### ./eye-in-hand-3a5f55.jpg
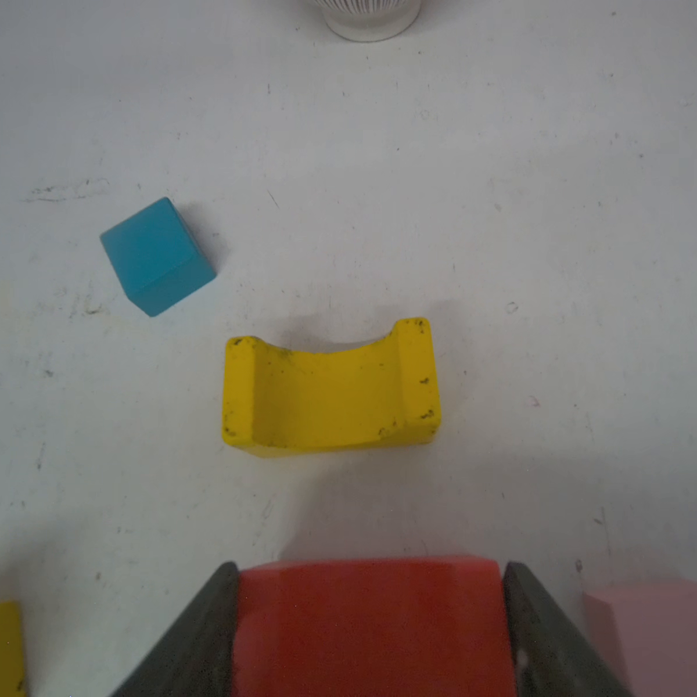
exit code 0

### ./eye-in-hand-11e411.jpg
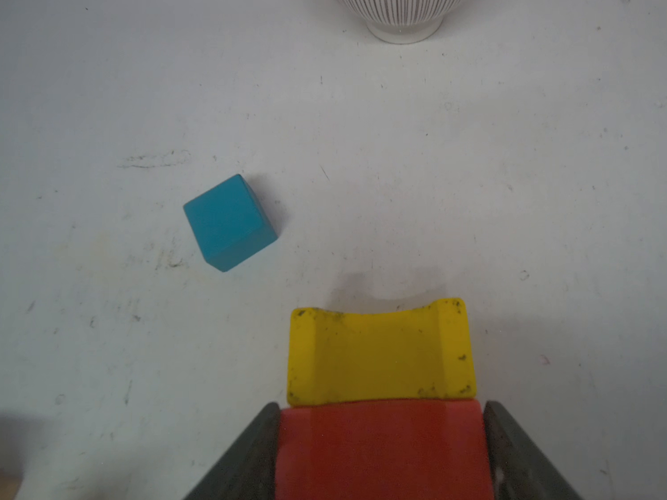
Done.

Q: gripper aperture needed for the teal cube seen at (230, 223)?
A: 30 mm.
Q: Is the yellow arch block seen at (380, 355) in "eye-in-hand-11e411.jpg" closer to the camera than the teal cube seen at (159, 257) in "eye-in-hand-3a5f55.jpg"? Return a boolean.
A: True
